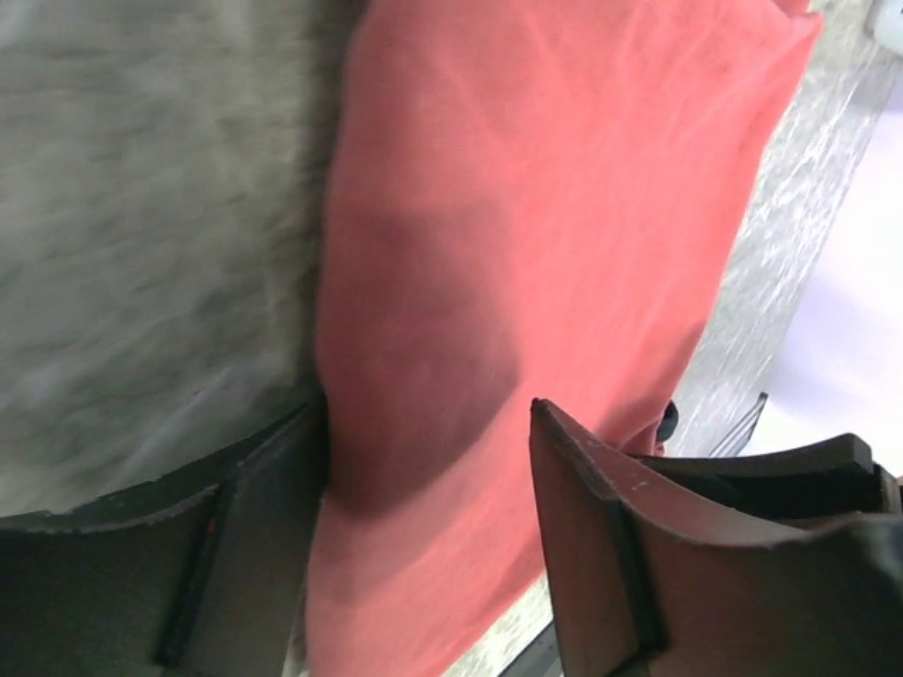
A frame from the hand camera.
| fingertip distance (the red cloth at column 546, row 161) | 7.1 cm |
